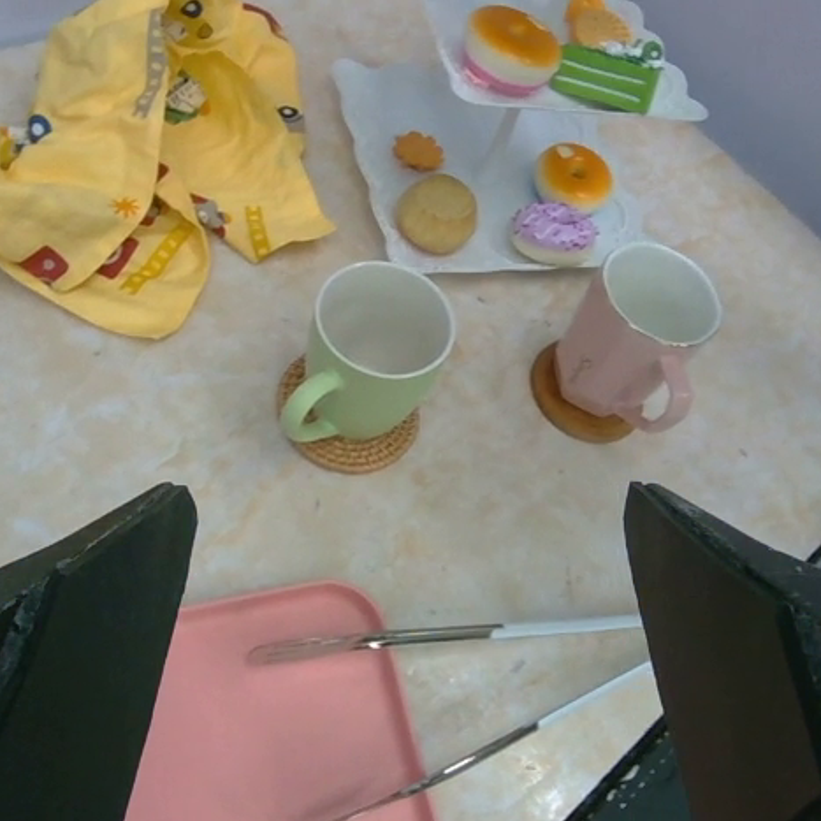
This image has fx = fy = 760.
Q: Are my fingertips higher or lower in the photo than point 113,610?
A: In the photo, the fingertips appear higher than point 113,610.
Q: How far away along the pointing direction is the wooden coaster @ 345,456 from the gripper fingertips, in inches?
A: Projected onto the approach axis, the distance from the fingertips to the wooden coaster @ 345,456 comes to 8.5 inches.
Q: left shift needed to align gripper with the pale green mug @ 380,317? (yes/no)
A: Yes
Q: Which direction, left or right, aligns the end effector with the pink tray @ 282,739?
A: To bring the tool in line with the pink tray @ 282,739, nudge it left.
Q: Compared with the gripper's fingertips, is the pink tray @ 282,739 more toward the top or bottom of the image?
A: The pink tray @ 282,739 is nearer the bottom of the image than the gripper's fingertips.
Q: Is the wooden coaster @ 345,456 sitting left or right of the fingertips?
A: Compared with the jaws, the wooden coaster @ 345,456 is off to the left.
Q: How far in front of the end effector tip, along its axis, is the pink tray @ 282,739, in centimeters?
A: The remaining forward travel before the fingers are even with the pink tray @ 282,739 is 4.4 centimeters.
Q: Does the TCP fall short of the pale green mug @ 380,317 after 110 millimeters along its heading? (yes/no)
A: Yes
